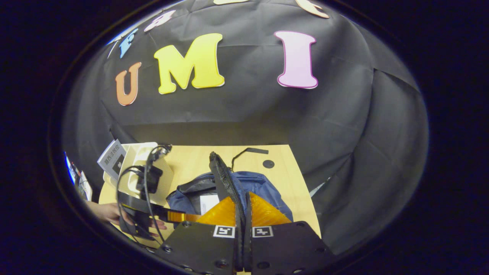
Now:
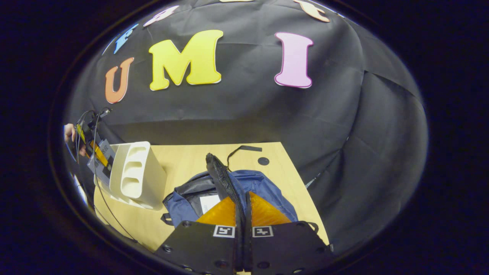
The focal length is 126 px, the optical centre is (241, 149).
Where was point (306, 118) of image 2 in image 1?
[314, 120]
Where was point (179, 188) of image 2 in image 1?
[182, 186]
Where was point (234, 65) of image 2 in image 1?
[236, 68]
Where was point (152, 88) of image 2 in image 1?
[160, 91]
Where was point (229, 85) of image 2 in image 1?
[232, 88]
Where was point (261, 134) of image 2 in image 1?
[268, 137]
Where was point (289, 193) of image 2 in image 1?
[290, 197]
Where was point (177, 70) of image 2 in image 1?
[182, 74]
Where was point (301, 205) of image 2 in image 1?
[302, 209]
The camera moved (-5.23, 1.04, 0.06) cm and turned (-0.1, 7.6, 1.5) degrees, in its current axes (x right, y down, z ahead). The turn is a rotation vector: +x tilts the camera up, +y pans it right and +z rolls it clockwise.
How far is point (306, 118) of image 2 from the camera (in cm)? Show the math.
Match in image 1: (314, 120)
Lens distortion: too large to triangulate
Depth ≈ 54.7 cm
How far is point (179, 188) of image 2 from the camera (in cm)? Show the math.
Match in image 1: (182, 186)
Lens distortion: too large to triangulate
Depth ≈ 35.9 cm
